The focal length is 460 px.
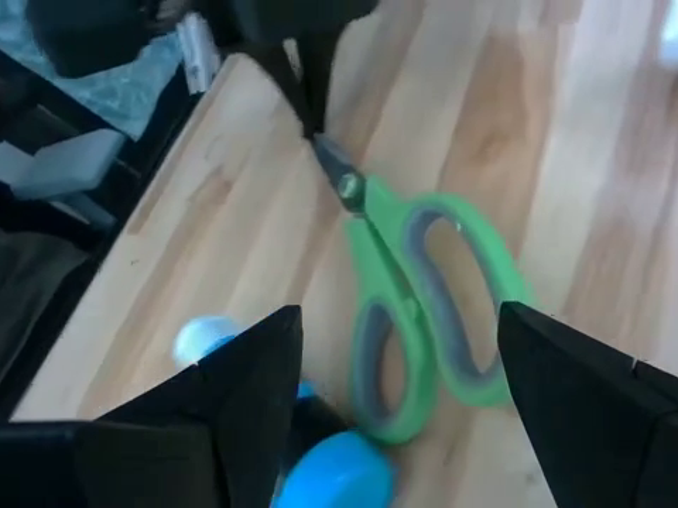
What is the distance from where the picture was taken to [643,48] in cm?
16.3

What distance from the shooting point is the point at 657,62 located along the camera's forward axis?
15.7 cm

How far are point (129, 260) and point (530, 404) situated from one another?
273mm

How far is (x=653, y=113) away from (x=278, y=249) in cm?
16.2

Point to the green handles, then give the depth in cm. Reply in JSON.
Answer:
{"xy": [462, 282], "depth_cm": 16.0}

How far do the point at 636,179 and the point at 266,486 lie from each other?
140 mm

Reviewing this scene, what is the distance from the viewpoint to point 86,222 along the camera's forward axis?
82.9cm

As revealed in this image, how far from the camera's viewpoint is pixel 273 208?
0.243 m

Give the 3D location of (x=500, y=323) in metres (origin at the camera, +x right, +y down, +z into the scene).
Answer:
(0.038, 0.016, 0.105)

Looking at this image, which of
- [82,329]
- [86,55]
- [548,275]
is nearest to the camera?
[548,275]

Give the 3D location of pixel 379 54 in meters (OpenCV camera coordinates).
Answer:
(0.023, -0.114, 0.259)

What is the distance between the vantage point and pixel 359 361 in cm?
16.4

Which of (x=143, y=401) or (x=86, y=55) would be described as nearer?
(x=143, y=401)

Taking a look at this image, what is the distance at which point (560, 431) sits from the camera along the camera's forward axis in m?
0.079

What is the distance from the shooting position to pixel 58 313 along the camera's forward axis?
1.963ft

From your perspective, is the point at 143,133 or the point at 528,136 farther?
the point at 143,133

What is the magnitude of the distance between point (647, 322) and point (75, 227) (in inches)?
35.27

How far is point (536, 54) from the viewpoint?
19.2 centimetres
